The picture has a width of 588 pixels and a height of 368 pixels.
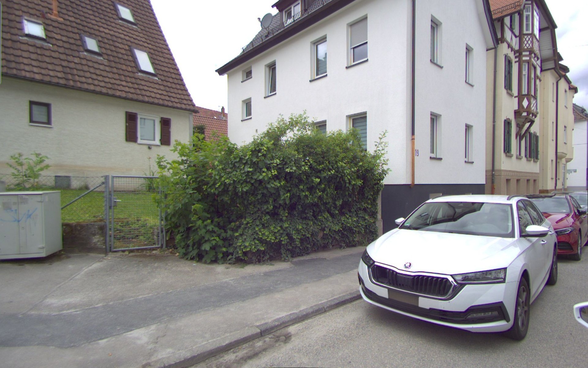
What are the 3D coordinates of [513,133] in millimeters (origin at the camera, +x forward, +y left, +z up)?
(17393, -12511, 2899)

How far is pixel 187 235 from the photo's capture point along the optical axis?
19.3 feet

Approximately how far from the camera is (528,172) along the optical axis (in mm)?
20213

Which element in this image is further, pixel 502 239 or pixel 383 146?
pixel 383 146

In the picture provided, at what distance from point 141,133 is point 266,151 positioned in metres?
8.86

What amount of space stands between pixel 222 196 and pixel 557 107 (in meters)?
31.5

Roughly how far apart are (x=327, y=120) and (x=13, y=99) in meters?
9.99

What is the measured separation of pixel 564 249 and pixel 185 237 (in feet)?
26.6

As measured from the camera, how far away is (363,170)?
7710 millimetres

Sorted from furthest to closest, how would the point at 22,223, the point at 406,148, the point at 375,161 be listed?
the point at 406,148
the point at 375,161
the point at 22,223

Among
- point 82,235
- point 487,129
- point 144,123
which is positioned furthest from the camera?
point 487,129

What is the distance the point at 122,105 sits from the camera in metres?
11.7

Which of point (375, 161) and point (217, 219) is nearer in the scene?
point (217, 219)

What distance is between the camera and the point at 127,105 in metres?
11.9

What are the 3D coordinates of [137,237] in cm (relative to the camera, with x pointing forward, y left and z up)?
(676, 356, -111)

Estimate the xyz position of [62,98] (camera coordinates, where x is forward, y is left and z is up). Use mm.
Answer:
(10274, 7948, 2869)

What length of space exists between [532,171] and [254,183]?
2139cm

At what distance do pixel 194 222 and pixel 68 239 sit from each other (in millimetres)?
2384

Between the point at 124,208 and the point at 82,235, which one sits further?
the point at 124,208

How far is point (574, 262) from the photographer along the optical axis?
20.6 ft

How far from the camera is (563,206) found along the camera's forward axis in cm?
754

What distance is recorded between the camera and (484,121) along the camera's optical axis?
16.0 m

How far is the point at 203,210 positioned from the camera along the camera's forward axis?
6128 mm
